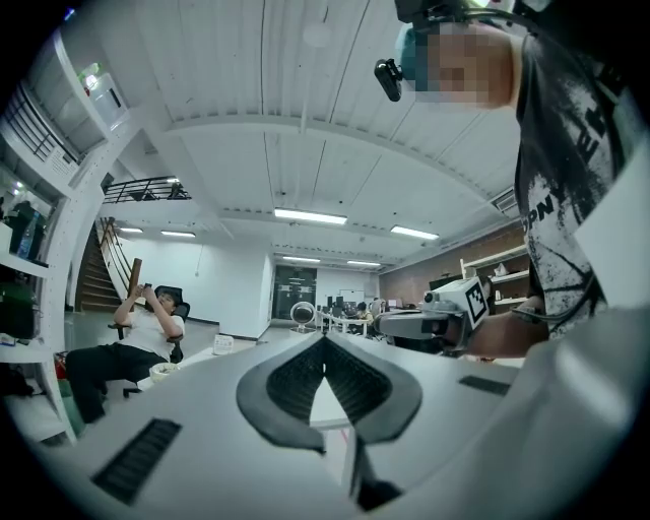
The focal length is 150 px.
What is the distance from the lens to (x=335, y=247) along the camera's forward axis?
4875 millimetres

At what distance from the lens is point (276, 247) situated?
194.43 inches

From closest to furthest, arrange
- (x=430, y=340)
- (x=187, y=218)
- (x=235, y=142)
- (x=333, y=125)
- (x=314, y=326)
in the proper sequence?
(x=430, y=340), (x=333, y=125), (x=235, y=142), (x=187, y=218), (x=314, y=326)

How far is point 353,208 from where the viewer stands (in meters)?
2.876

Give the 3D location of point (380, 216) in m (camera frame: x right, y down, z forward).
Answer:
(1.206, -0.877, 3.079)

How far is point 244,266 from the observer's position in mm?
3905

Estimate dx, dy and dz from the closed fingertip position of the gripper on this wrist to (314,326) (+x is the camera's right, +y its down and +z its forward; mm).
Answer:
(-384, 2733, 5760)

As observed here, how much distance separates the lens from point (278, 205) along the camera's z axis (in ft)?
9.377

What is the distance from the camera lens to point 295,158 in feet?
5.967

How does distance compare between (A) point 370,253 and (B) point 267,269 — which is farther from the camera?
(A) point 370,253

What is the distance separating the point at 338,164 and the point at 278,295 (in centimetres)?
433.4

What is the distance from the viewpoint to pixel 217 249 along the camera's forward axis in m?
3.850

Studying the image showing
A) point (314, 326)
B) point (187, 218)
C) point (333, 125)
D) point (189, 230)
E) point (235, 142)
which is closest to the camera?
point (333, 125)

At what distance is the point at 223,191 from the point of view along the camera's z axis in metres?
2.371

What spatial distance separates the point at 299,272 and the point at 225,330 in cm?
287.8

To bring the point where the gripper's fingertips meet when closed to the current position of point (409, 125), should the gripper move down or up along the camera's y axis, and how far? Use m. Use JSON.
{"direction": "up", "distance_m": 1.511}

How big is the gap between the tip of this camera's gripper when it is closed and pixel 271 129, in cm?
183.2

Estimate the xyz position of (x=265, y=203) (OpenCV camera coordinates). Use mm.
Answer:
(-1132, -1062, 2784)

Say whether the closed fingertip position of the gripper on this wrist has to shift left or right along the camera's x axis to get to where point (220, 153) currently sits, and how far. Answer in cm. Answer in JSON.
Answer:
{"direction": "left", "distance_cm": 141.7}

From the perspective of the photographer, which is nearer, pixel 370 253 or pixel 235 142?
pixel 235 142

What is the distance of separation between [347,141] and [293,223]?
5.839ft

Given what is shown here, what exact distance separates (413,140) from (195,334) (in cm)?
513.0

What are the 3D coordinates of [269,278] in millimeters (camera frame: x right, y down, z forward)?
(-1731, 671, 4721)

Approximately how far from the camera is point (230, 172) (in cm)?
195.7

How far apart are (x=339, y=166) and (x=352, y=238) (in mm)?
2395

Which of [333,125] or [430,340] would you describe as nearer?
[430,340]

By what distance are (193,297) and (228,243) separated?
1813mm
